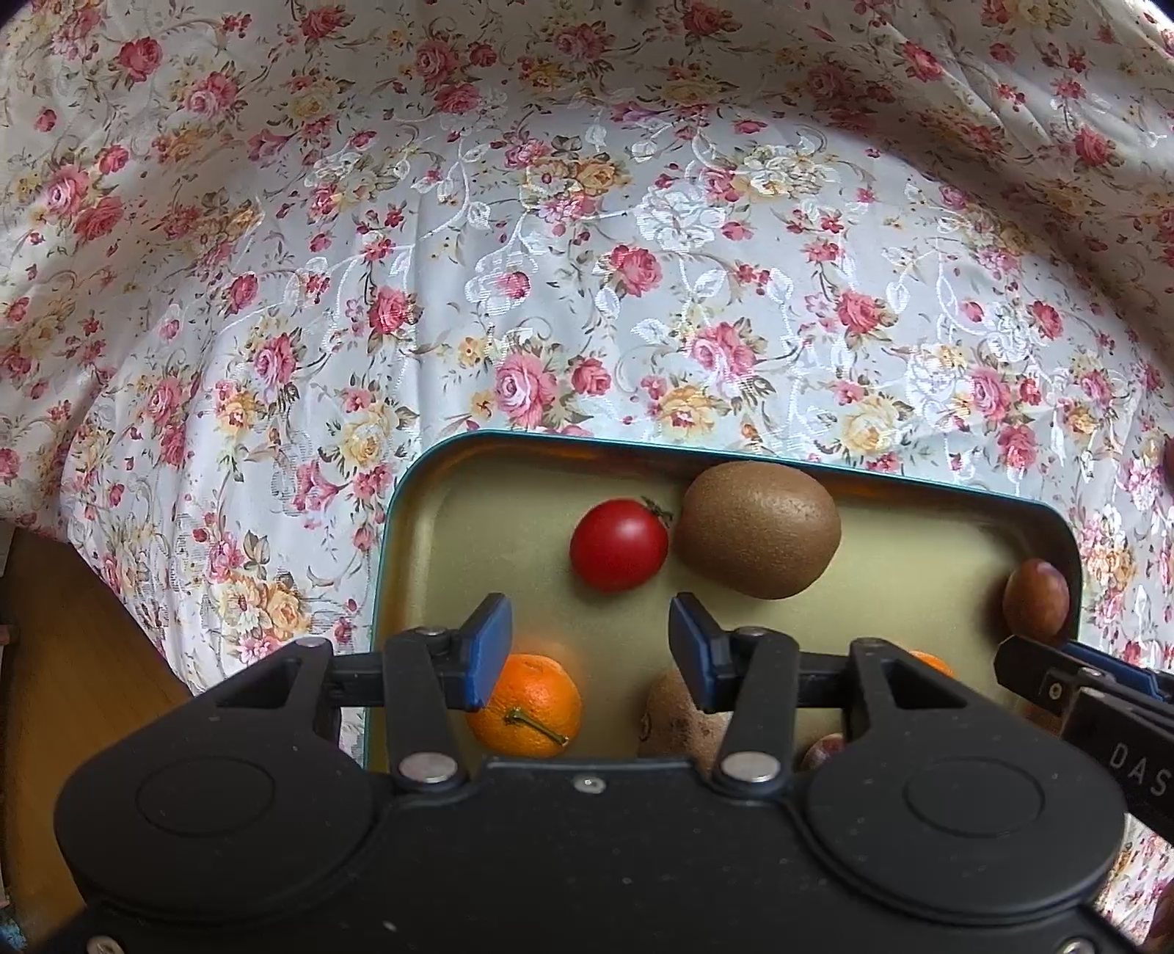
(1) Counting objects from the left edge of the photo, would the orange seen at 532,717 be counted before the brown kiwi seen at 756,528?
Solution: Yes
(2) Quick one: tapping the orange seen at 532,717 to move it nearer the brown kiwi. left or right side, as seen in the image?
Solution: Left
